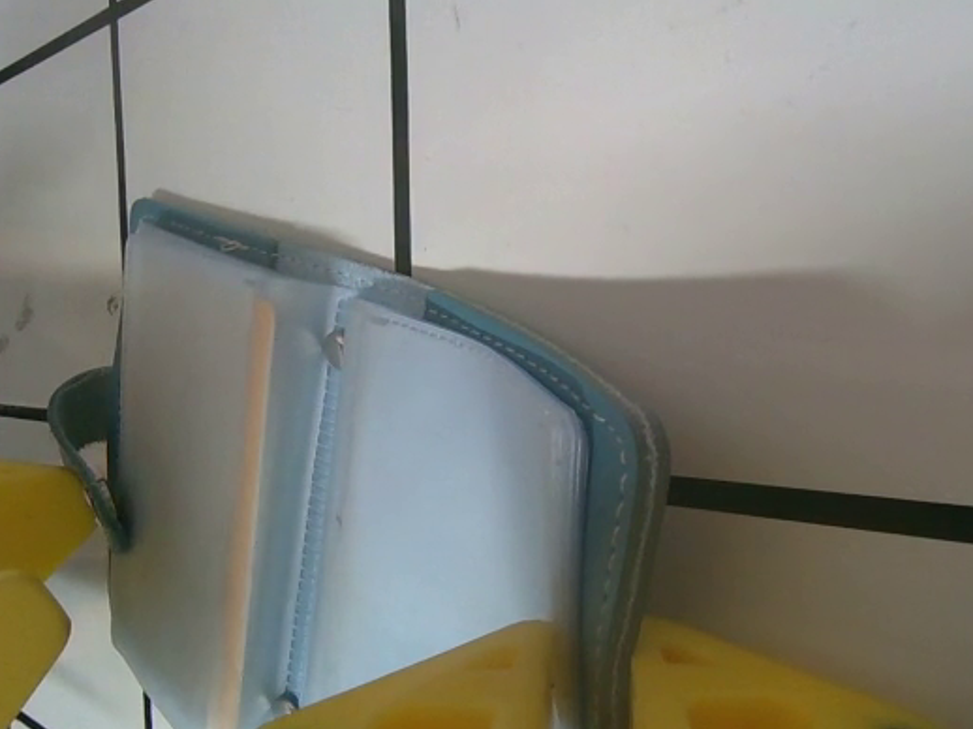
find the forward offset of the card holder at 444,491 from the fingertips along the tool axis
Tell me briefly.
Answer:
1.9 cm forward.
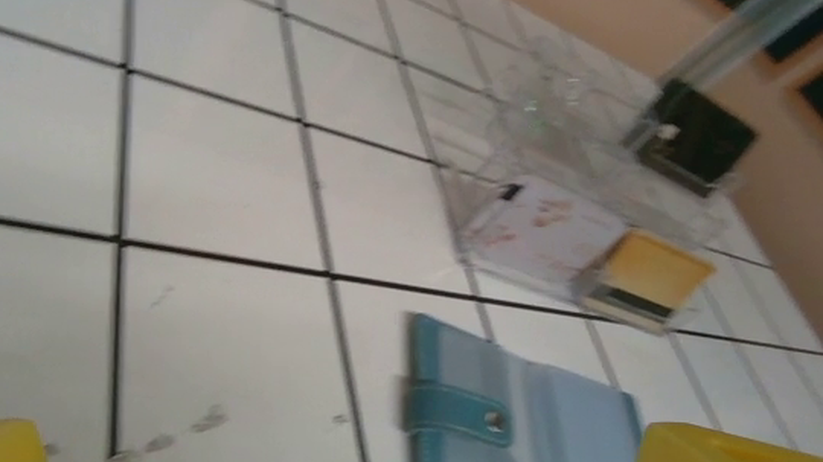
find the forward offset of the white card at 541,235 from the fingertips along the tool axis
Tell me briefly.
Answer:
25.3 cm forward.
